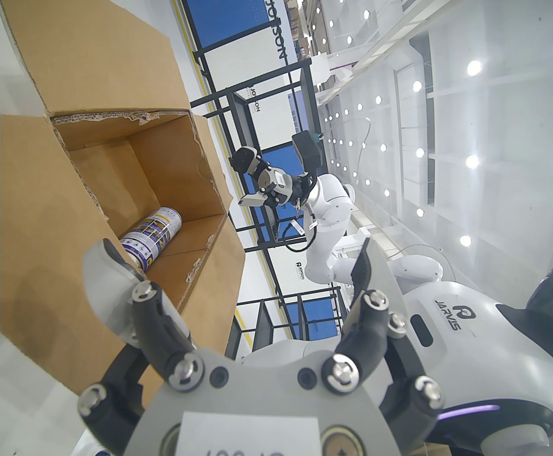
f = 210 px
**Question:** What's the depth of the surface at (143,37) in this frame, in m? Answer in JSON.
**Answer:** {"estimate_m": 0.266}

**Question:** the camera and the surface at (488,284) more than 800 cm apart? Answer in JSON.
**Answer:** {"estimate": false}

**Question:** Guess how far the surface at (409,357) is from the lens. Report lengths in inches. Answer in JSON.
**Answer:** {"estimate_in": 2.9}

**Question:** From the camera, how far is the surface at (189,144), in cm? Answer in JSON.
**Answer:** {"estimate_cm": 43.0}

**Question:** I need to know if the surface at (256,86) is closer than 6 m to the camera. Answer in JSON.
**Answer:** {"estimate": true}

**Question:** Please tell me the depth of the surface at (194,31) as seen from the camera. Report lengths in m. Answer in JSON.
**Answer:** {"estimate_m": 2.457}

